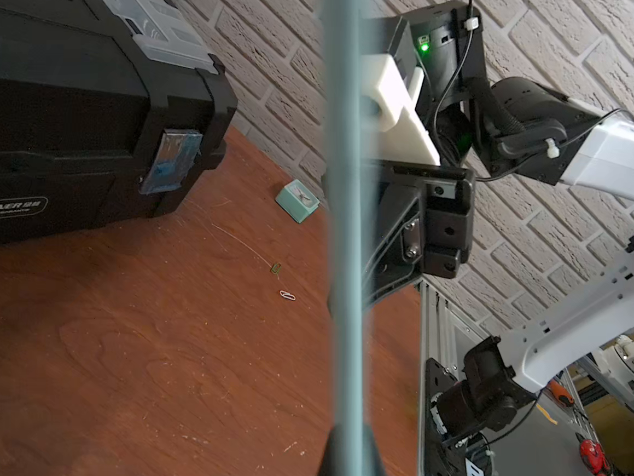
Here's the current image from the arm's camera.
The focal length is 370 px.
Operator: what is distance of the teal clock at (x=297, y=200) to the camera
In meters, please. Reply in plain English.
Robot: From the lens, the teal clock at (x=297, y=200) is about 0.630 meters away.
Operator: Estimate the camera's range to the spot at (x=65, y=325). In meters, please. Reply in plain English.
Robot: From the lens, the spot at (x=65, y=325) is about 0.335 meters away.
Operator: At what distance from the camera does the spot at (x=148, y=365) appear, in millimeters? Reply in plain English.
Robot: Along the camera's viewing axis, the spot at (x=148, y=365) is 353 millimeters out.
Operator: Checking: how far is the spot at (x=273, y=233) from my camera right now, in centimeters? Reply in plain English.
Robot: The estimated depth of the spot at (x=273, y=233) from the camera is 58.3 centimeters.
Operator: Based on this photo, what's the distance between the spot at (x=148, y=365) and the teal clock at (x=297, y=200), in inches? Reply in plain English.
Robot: The segment joining the spot at (x=148, y=365) and the teal clock at (x=297, y=200) has a length of 13.5 inches.
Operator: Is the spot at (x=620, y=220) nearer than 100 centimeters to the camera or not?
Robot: Yes
